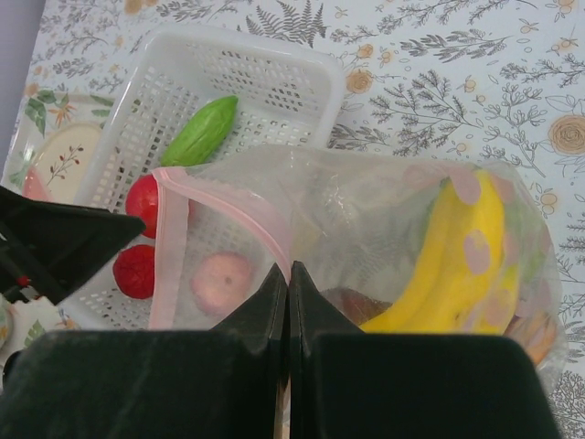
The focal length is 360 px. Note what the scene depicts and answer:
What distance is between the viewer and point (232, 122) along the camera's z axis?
45.1cm

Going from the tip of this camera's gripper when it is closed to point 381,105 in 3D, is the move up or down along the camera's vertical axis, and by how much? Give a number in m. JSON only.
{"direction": "up", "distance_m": 0.153}

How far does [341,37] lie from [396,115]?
0.13 meters

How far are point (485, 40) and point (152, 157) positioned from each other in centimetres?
41.2

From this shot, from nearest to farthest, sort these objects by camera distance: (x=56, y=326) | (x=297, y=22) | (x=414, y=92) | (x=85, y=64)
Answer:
(x=414, y=92), (x=297, y=22), (x=56, y=326), (x=85, y=64)

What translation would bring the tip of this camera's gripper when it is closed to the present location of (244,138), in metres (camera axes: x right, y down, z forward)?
(-0.061, -0.129, 0.317)

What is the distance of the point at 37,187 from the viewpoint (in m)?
0.58

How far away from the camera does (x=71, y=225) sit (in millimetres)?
245

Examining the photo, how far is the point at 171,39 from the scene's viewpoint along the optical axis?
404mm

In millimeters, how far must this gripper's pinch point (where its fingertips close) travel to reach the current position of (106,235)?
177

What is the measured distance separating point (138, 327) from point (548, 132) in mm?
470

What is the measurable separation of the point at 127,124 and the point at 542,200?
0.45 meters

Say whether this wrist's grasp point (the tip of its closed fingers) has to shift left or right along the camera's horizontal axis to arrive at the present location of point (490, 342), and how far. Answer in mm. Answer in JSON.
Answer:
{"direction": "right", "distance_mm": 20}

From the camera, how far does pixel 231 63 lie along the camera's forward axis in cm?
39.7

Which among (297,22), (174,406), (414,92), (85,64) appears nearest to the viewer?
(174,406)

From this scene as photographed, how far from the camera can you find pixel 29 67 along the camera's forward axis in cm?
67.0

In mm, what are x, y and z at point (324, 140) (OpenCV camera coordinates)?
(27, -73, 315)

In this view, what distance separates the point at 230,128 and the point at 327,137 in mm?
198

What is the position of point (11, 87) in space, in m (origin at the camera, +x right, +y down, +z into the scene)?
(-0.538, -0.260, 0.679)

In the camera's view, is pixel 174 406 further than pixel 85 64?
No

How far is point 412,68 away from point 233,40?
0.653 feet

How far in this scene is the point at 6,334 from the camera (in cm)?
56.0

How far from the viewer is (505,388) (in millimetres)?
31

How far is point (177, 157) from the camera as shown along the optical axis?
1.454 ft

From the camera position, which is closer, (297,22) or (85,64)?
(297,22)

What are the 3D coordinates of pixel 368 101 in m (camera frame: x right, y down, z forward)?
(0.088, -0.141, 0.414)
